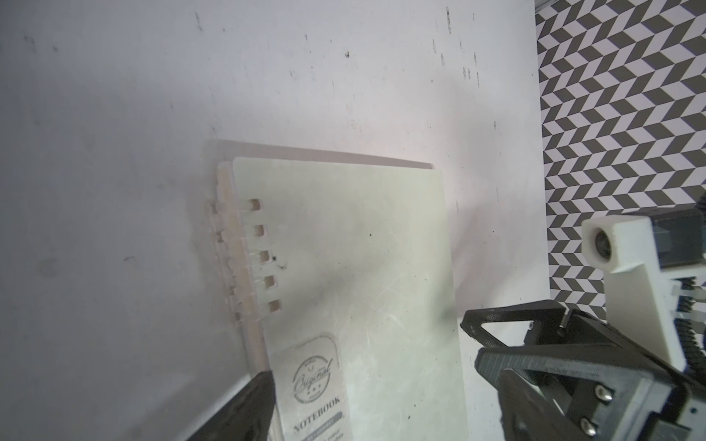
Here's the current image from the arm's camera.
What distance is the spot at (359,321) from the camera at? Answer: Around 0.138 metres
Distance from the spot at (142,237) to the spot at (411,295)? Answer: Around 0.140 metres
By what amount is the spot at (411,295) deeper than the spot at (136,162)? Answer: Around 0.092 metres
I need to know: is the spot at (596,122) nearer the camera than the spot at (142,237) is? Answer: Nope
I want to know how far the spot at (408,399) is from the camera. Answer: Around 0.163 metres
